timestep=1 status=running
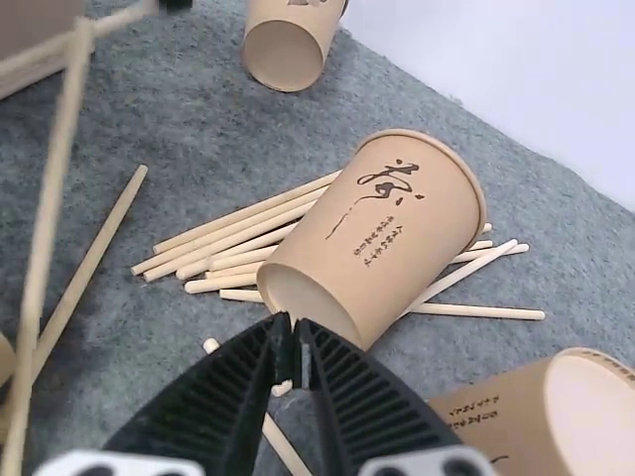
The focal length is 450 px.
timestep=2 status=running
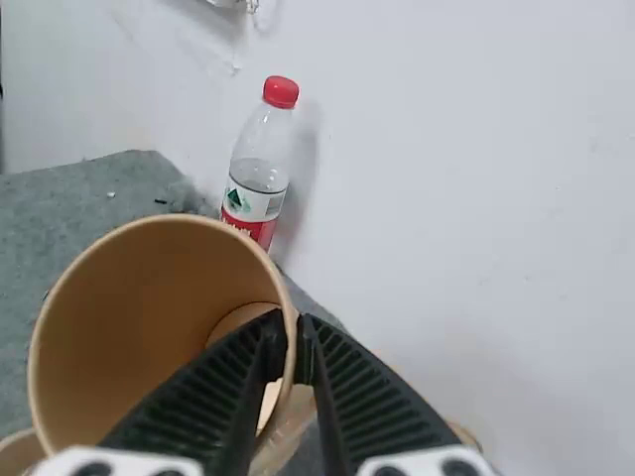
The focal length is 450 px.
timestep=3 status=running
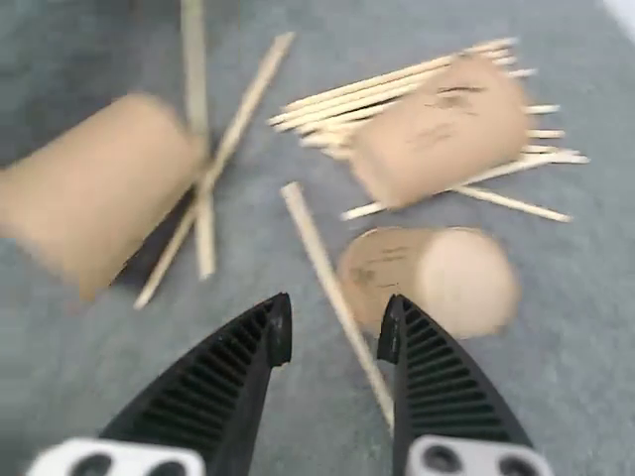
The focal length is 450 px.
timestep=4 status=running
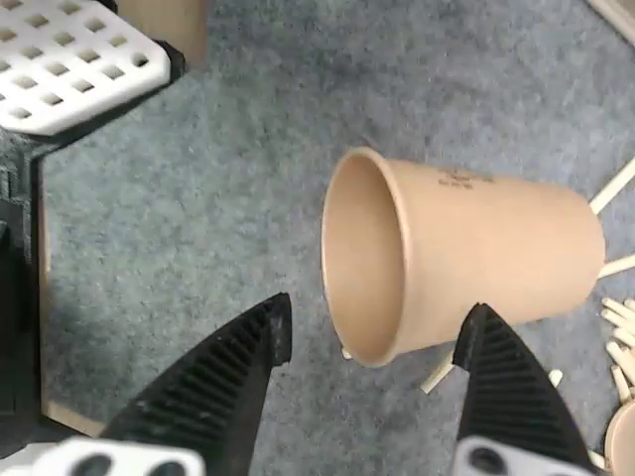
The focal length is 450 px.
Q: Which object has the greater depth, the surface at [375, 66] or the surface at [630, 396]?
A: the surface at [630, 396]
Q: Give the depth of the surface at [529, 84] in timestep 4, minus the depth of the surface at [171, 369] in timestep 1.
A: 0.035 m
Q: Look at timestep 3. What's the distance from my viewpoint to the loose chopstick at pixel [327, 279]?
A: ~0.282 m
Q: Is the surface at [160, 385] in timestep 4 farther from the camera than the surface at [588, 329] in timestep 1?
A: no
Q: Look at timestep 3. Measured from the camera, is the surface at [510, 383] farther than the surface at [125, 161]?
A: yes
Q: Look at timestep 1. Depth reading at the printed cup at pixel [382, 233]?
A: ~0.169 m
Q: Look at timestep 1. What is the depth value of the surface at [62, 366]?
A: ~0.164 m
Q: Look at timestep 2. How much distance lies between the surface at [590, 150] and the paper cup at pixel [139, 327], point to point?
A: ~0.326 m
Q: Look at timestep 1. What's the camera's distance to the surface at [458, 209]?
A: ~0.185 m
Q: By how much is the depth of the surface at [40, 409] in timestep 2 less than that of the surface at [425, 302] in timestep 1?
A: 0.101 m
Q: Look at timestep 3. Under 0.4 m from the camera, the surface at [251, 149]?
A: yes
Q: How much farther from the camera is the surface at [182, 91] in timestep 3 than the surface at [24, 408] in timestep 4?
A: 0.085 m
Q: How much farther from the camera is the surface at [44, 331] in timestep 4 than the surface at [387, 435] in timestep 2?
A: 0.100 m
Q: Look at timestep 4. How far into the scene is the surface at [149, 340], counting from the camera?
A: ~0.193 m
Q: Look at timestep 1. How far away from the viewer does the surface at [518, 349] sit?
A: ~0.238 m
